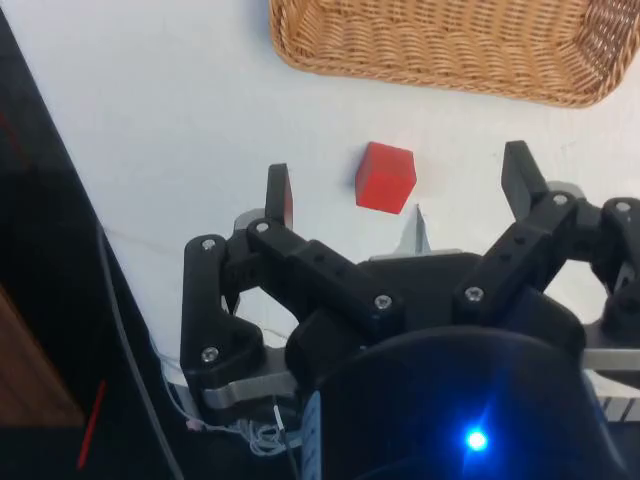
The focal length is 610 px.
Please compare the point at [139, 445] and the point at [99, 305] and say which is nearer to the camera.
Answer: point at [139, 445]
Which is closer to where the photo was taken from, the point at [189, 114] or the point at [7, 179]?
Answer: point at [189, 114]
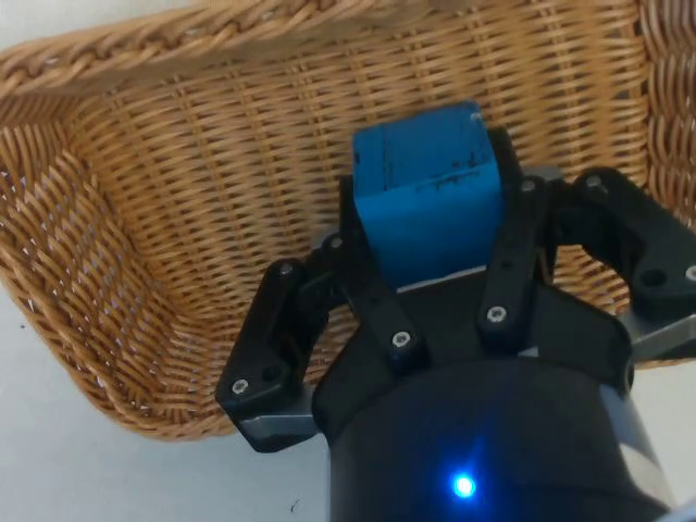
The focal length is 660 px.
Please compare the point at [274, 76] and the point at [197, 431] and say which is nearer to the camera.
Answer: point at [274, 76]
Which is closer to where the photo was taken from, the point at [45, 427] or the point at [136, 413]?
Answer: point at [136, 413]
